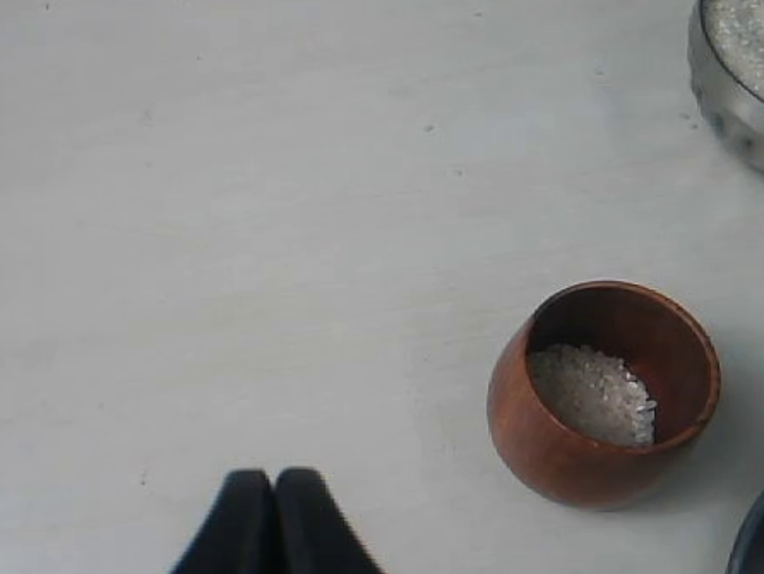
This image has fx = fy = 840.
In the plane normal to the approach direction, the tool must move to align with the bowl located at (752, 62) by 0.219 meters to the right and 0.041 meters up.
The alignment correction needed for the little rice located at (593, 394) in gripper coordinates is 0.134 meters to the right and 0.083 meters down.
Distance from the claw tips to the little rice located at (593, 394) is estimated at 0.265 meters.
